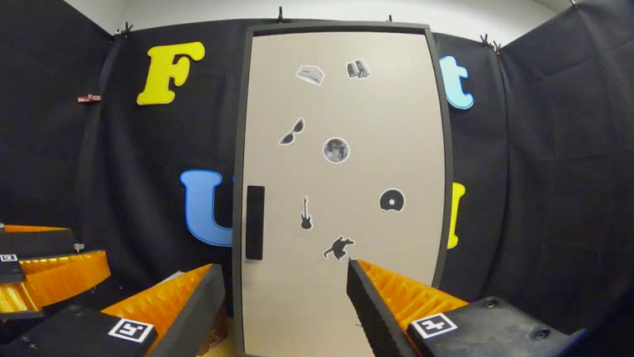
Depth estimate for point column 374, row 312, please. It's about 10 cm away.
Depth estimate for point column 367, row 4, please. It's about 97 cm away.
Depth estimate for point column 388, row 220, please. It's about 38 cm away.
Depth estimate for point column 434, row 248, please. It's about 38 cm away.
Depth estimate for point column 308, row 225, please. It's about 39 cm away.
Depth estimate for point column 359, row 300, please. It's about 13 cm away.
